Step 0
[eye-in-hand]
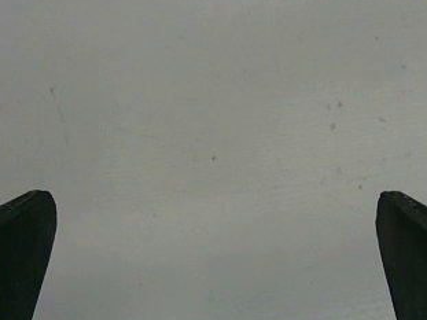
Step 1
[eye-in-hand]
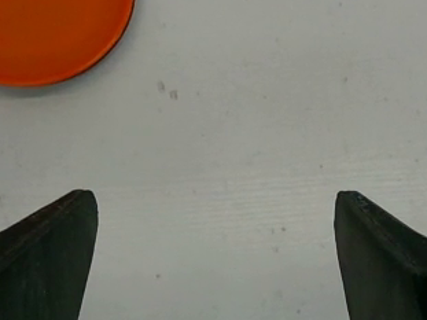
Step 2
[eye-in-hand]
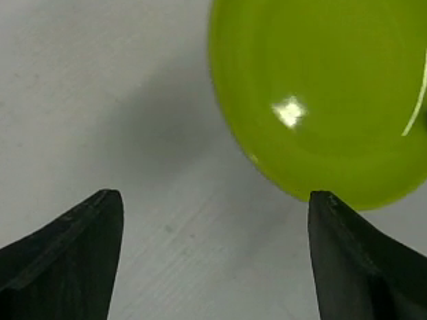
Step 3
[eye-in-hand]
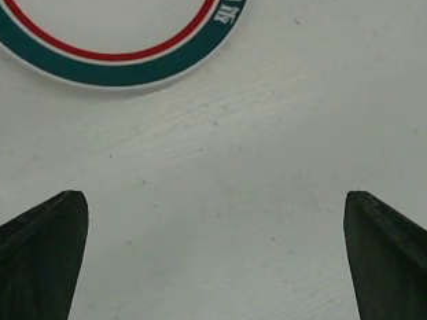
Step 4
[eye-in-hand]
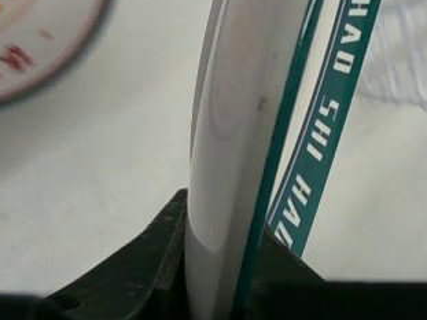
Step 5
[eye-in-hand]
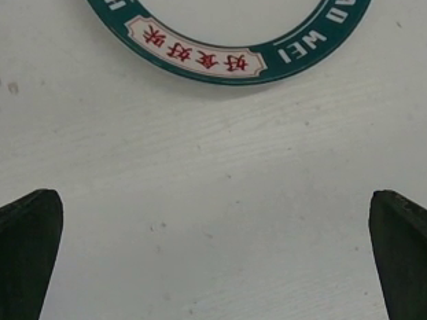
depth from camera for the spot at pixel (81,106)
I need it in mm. 343 millimeters
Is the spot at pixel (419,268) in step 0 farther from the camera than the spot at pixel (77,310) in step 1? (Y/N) N
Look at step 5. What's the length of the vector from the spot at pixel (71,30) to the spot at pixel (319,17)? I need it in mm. 159 millimeters
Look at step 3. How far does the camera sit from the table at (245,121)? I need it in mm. 382 millimeters
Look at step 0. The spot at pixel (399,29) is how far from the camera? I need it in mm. 368 millimeters
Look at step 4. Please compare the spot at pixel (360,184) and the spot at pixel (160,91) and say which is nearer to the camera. The spot at pixel (160,91)
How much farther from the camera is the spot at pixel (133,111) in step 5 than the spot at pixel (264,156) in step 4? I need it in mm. 269 millimeters
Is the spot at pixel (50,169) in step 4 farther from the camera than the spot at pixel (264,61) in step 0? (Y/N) N
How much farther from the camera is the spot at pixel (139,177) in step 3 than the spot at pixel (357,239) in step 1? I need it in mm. 239 millimeters
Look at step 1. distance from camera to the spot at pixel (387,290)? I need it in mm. 98 millimeters
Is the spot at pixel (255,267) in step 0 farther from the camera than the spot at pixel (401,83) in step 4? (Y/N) N
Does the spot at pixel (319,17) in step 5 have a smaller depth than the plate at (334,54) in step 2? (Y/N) N
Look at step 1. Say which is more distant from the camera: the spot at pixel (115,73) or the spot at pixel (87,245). The spot at pixel (115,73)
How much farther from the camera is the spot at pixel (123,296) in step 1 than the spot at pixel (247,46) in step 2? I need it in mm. 126 millimeters
